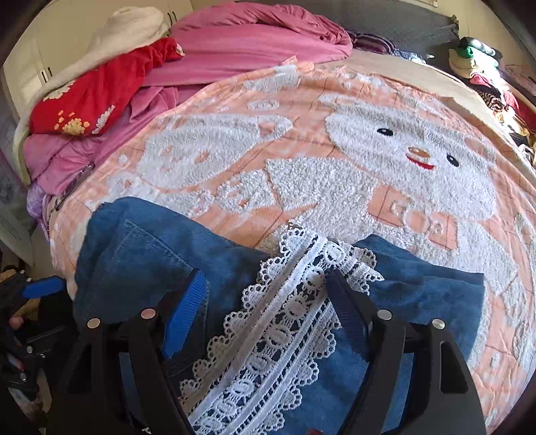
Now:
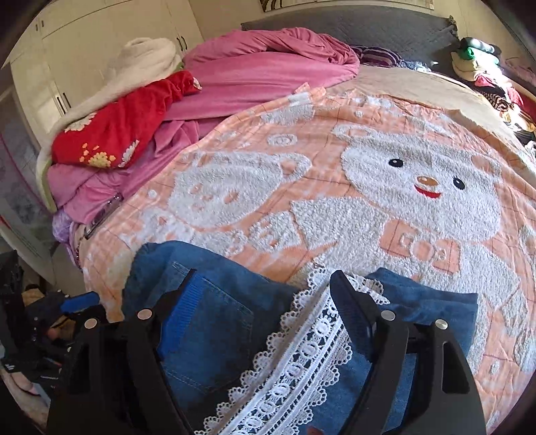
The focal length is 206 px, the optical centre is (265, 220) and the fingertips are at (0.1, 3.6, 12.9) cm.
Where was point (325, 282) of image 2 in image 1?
[303, 249]
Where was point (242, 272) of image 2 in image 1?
[202, 233]
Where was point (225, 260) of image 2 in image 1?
[184, 219]
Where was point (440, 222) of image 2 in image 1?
[435, 194]
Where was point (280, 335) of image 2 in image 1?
[241, 315]
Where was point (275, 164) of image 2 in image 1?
[252, 125]
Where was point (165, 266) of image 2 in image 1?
[117, 225]
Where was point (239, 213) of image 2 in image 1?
[208, 172]
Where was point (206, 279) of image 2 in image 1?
[159, 240]
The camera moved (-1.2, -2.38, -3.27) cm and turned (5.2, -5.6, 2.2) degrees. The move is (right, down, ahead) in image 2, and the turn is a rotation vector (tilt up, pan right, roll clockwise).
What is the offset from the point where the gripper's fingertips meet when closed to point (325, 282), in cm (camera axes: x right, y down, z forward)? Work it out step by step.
In image 1: (303, 249)
Lens distortion: too large to triangulate
Depth by eye: about 13.9 cm
Right of the camera: about 4.3 cm
Down from the camera: about 4.5 cm
Offset = (right, down, depth) - fingertips = (4.3, 4.5, 13.9) - (0.1, 3.6, 12.9) = (4.2, 0.9, 1.0) cm
Between the fingers? maybe
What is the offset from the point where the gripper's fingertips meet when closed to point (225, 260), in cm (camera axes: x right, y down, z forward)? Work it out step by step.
In image 1: (184, 219)
Lens distortion: too large to triangulate
Depth by eye: about 19.6 cm
Right of the camera: about -3.9 cm
Down from the camera: about 4.0 cm
Offset = (right, down, depth) - fingertips = (-3.9, 4.0, 19.6) - (0.1, 3.6, 12.9) = (-4.0, 0.4, 6.7) cm
Between the fingers? no
